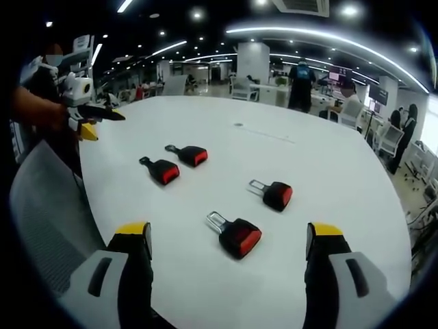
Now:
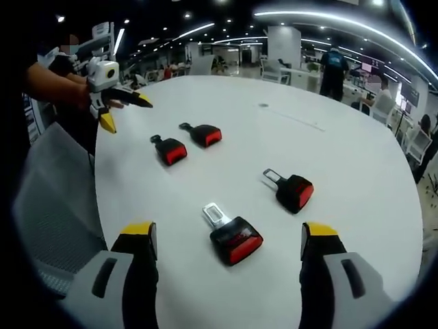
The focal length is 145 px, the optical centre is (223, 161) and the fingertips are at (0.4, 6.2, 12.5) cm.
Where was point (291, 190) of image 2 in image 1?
[276, 194]
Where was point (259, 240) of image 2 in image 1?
[259, 234]
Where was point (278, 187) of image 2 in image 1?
[263, 193]
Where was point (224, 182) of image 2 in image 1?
[217, 194]
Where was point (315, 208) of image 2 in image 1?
[297, 206]
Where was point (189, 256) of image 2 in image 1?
[202, 258]
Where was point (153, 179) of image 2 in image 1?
[152, 198]
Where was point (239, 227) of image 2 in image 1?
[241, 225]
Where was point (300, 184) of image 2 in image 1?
[281, 188]
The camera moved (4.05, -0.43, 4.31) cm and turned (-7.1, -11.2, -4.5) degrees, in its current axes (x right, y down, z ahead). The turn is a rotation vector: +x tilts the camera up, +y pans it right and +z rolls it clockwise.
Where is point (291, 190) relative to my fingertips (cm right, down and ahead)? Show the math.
In image 1: (276, 194)
Lens distortion: too large to triangulate
Depth by eye ≈ 19.3 cm
Right of the camera ≈ 10.1 cm
Down from the camera ≈ 4.3 cm
From the fingertips = (right, down, depth) − fingertips = (10.1, 4.3, 19.3) − (0.4, 6.2, 12.5) = (9.7, -1.9, 6.8) cm
Between the fingers? no
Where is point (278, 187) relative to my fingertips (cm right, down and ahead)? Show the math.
In image 1: (263, 193)
Lens distortion: small
With the camera's turn undone = (263, 193) rotated by (7.1, 11.2, 4.5) degrees = (292, 181)
Parallax in x = 292 − 278 = 14 px
Pixels from centre = 292 − 223 = 69 px
Depth = (focal length × move right − pixels from centre × move ahead) / parallax = (145 × 4.05 − 69 × 4.31) / 14 = (587.25 − 297.39) / 14 = 289.86 / 14 = 20.7 cm
Right of the camera ≈ 8.4 cm
Down from the camera ≈ 3.9 cm
From the fingertips = (right, down, depth) − fingertips = (8.4, 3.9, 20.7) − (0.4, 6.2, 12.5) = (8.0, -2.3, 8.2) cm
Between the fingers? no
